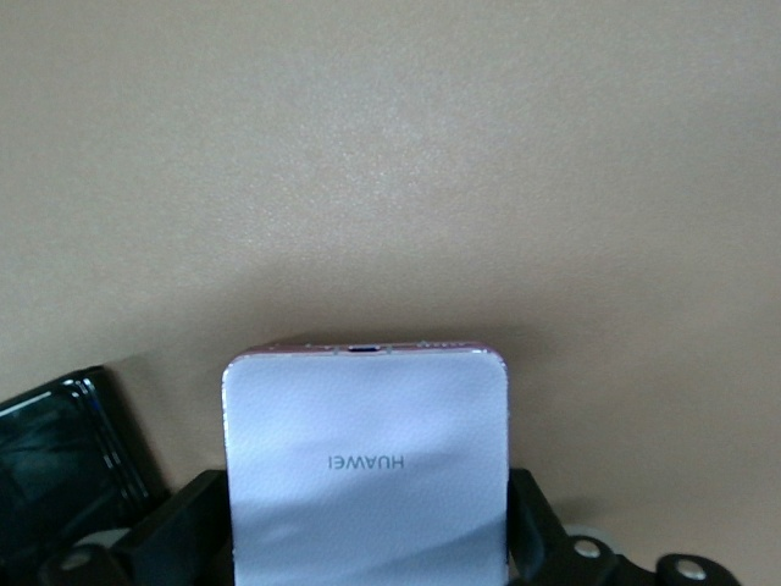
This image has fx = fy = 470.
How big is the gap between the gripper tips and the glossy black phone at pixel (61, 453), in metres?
0.090

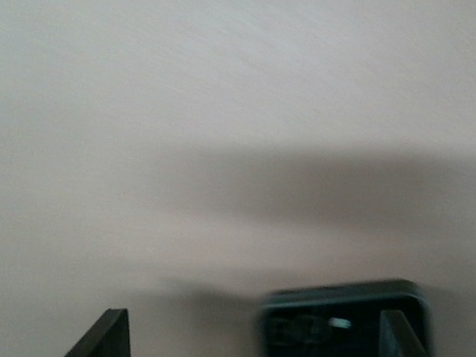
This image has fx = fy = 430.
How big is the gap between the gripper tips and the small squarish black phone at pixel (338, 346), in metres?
0.041

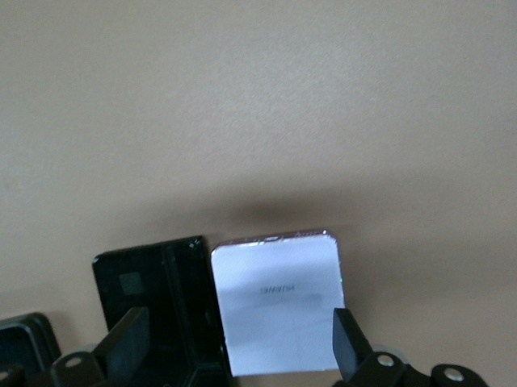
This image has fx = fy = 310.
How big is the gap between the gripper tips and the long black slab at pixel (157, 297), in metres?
0.061

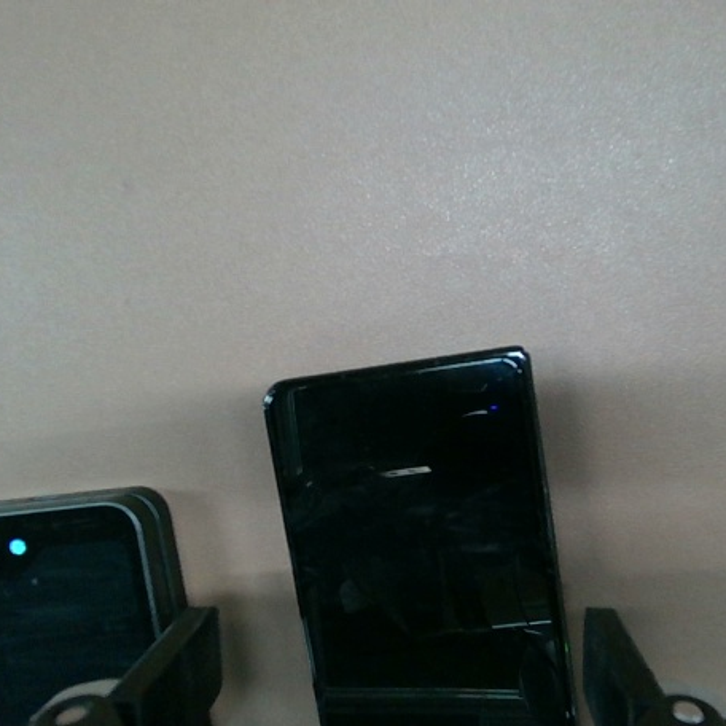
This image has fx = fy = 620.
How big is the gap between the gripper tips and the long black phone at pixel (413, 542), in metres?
0.025

